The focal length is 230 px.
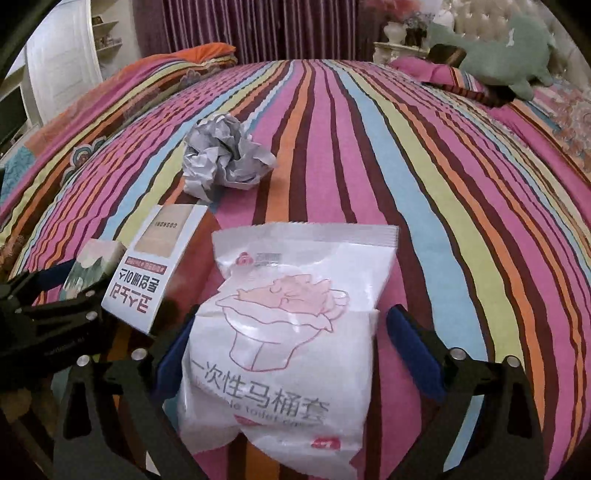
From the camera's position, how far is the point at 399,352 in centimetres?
8.9

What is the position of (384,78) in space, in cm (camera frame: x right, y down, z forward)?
(25.6, -49.2, 51.3)

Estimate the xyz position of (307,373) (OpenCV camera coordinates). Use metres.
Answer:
(0.003, 0.043, 0.066)

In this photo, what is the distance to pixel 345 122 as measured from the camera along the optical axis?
25.3 centimetres

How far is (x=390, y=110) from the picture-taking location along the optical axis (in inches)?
11.48

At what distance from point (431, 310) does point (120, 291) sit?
16.7cm

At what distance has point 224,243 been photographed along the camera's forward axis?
0.358 feet

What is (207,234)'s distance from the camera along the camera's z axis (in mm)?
123

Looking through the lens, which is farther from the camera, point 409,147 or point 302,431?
point 409,147

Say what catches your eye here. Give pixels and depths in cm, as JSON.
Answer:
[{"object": "white packet", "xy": [292, 332], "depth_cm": 7.4}]

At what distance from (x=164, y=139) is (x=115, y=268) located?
0.832ft

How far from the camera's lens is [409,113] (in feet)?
0.953

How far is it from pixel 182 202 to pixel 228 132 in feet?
0.233

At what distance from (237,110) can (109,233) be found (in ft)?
0.869

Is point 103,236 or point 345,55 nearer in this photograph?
point 103,236

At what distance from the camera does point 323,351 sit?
0.071 meters

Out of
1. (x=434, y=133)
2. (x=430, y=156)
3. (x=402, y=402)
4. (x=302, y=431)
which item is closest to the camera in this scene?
(x=302, y=431)

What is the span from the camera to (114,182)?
0.214 metres
